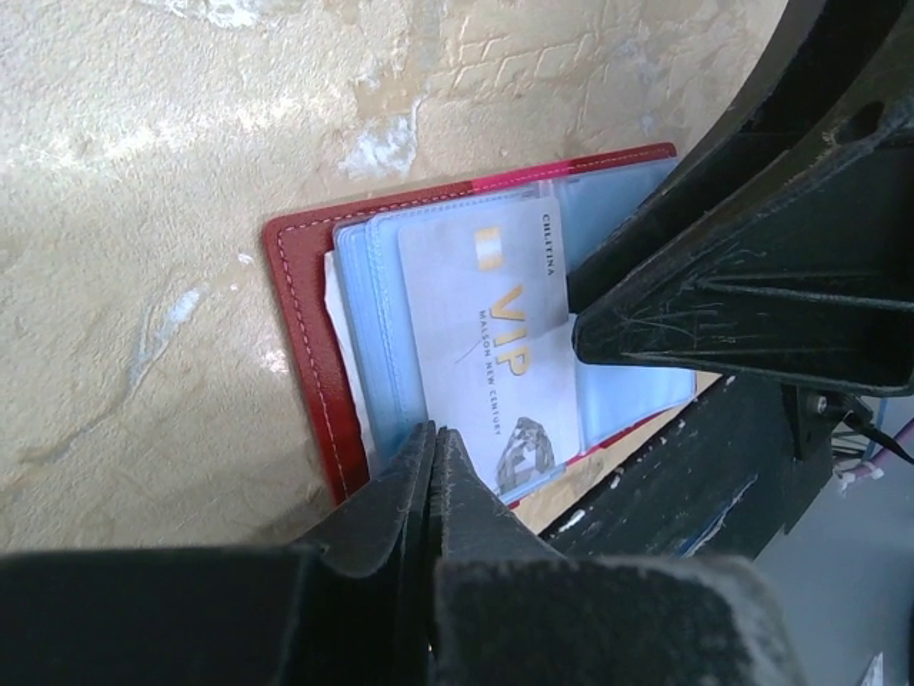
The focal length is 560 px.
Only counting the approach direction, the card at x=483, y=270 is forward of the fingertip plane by 1.5 inches.
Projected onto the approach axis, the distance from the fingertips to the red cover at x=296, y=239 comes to 1.0 inches.
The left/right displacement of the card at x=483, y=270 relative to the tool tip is 0.5 inches right.
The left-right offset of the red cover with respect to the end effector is 1.2 inches left.
